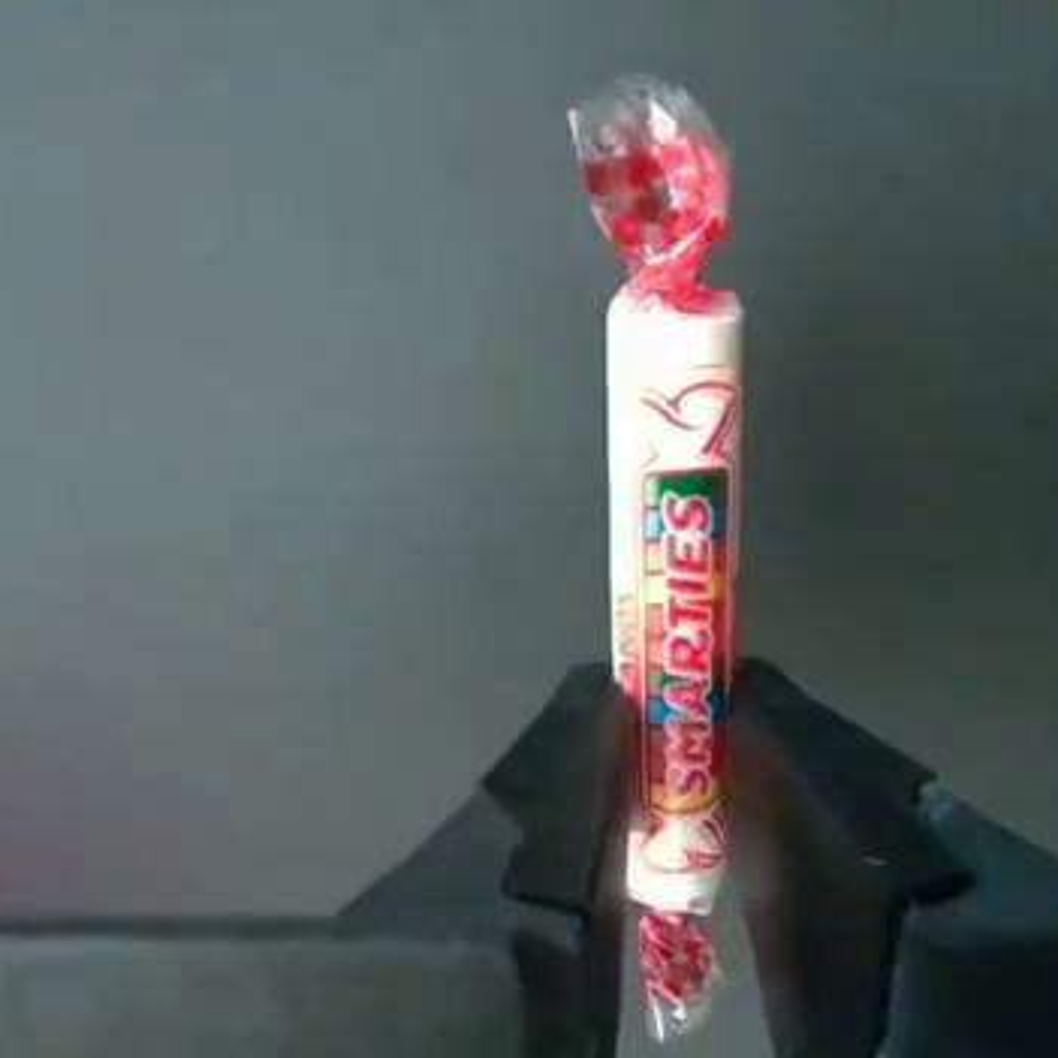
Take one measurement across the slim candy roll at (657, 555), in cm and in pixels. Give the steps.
Real size ≈ 1.2 cm
Opposite edges: (609, 559), (736, 549)
Apparent size = √((736 − 609)² + (559 − 549)²) = 127 px
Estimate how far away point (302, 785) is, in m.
0.164
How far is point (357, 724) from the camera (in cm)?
16.0
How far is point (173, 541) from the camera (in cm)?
15.9
